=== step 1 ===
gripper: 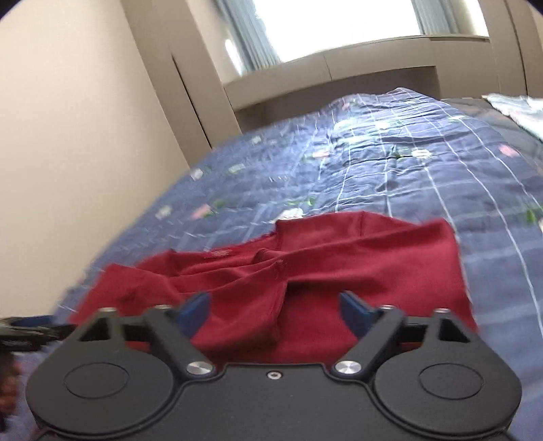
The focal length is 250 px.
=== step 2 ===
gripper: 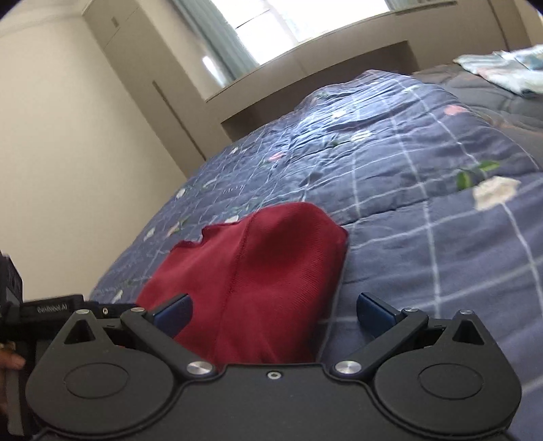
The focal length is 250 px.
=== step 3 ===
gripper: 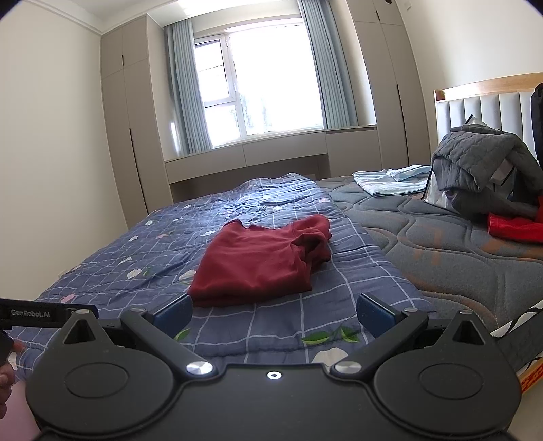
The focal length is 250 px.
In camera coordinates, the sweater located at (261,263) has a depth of 42 cm.
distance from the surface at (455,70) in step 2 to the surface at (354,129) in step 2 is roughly 66 cm
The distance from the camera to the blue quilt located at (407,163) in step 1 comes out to 38 cm.
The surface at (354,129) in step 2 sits 44 cm from the camera.
